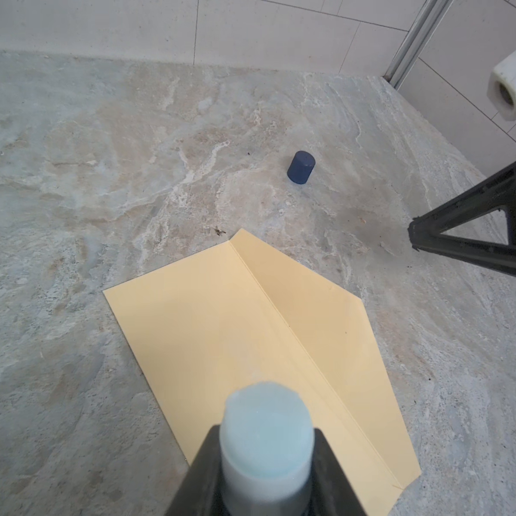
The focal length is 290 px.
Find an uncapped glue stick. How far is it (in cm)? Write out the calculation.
Location: (265, 425)
Opposite edges: (220, 448), (313, 448)
Size in pixels = 313 - 220 = 93 px
True size: about 2.2 cm
Distance = focal length * true size / size in pixels = 290 * 2.2 / 93 = 6.9 cm
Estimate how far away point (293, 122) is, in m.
0.409
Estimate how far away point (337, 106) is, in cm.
47.7
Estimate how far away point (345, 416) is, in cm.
21.3
